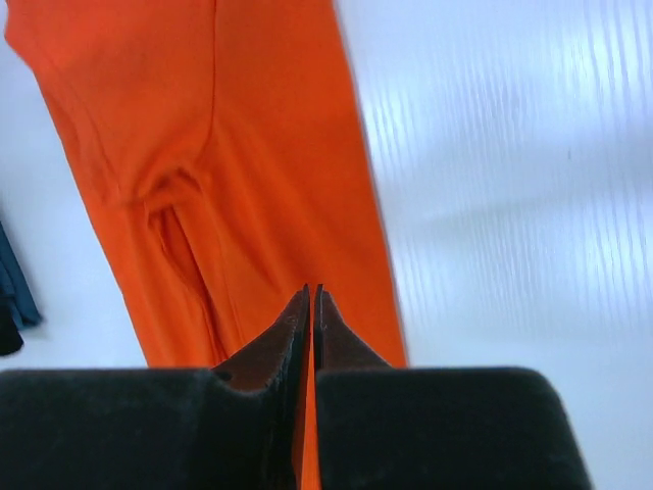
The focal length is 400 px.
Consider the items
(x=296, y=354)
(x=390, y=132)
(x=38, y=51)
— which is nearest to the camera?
(x=296, y=354)

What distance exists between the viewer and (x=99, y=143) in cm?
27.3

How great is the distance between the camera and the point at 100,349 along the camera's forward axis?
0.363 meters

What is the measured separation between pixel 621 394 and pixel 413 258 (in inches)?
4.99

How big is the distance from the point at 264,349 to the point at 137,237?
0.768 ft

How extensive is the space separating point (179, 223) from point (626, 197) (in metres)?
0.252

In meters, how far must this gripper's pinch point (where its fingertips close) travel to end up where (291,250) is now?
0.095

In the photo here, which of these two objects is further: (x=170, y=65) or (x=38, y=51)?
(x=38, y=51)

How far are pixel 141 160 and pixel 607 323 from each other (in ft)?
0.921

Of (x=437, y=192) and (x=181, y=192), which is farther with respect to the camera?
(x=181, y=192)

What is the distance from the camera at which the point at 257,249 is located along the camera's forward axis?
250 millimetres

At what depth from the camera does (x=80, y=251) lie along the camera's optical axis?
1.083ft

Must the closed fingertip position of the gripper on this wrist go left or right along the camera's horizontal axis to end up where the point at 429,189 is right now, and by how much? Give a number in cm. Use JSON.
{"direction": "right", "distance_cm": 5.8}

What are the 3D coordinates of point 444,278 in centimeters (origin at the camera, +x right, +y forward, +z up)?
(6.3, 22.1, -1.7)

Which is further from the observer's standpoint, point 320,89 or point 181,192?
point 181,192

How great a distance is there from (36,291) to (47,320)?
0.030m

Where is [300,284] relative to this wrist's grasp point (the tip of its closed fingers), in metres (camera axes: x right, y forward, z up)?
(-0.012, 0.097, -0.003)

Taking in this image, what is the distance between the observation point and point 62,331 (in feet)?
1.236

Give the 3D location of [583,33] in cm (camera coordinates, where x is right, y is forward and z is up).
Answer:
(10.6, 16.5, 8.9)

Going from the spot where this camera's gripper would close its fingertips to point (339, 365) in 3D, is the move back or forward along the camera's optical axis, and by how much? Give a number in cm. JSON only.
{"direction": "back", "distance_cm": 6.8}

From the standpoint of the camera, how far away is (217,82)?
0.224m

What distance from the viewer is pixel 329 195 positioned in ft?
0.730

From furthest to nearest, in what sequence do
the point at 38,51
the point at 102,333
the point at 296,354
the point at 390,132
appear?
the point at 102,333 → the point at 38,51 → the point at 390,132 → the point at 296,354

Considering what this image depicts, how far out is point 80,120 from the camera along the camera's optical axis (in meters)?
0.276

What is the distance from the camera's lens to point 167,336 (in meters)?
0.309

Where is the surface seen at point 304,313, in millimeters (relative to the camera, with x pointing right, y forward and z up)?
(-7, 121, -20)

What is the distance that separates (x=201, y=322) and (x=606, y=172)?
25.7 centimetres
